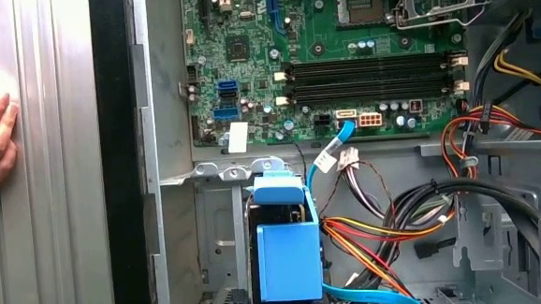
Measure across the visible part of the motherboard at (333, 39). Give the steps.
Physical size ≈ 24.3 cm
Edges: (184, 39), (462, 39)
Size in pixels = 462 − 184 = 278 px
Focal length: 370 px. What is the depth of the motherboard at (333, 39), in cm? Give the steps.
Distance = focal length × physical size ÷ size in pixels = 370 × 24.3 ÷ 278 = 32.3 cm
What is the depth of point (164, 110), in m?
0.28
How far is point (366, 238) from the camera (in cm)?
31.0
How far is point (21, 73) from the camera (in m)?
0.37
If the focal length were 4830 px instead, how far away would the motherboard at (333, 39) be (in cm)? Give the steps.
Distance = focal length × physical size ÷ size in pixels = 4830 × 24.3 ÷ 278 = 422.2 cm
